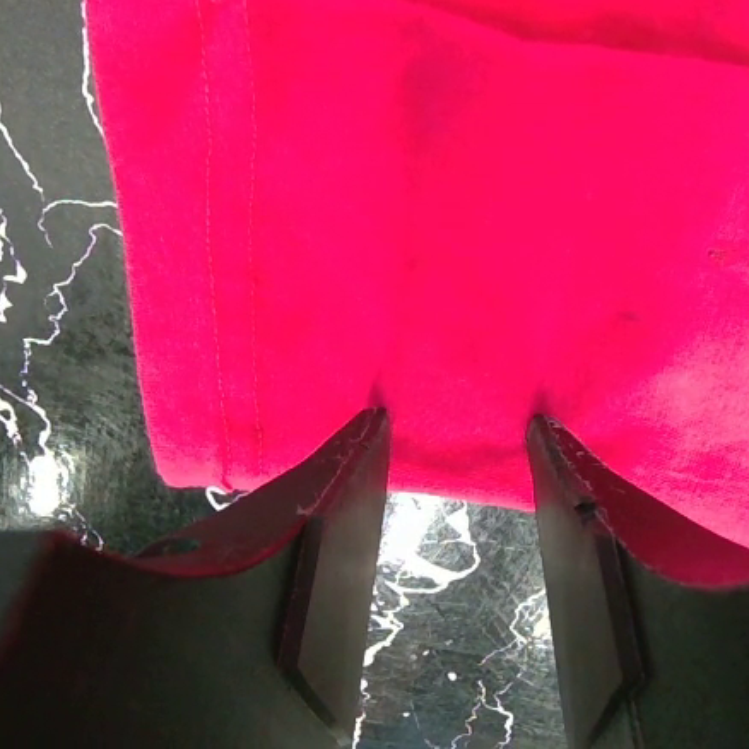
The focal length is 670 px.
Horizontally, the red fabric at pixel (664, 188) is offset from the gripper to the right.
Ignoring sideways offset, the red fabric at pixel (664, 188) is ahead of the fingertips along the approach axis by 1.8cm.
